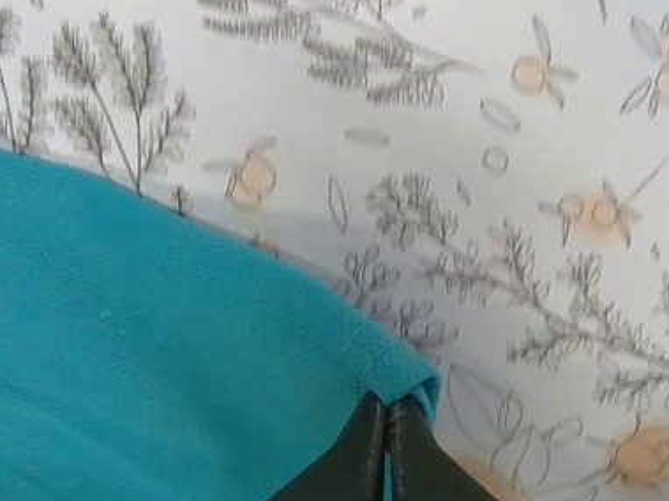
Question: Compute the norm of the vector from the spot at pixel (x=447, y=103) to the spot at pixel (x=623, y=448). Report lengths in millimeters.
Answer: 103 millimeters

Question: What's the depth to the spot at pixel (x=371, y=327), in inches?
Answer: 6.5 inches

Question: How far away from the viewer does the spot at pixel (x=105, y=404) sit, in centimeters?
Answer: 18.1 centimeters

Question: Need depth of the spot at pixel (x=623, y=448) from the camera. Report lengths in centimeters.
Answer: 17.7 centimeters

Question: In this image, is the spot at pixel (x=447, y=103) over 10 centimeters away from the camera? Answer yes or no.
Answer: yes

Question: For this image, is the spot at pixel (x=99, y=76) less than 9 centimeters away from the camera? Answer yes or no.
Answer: no

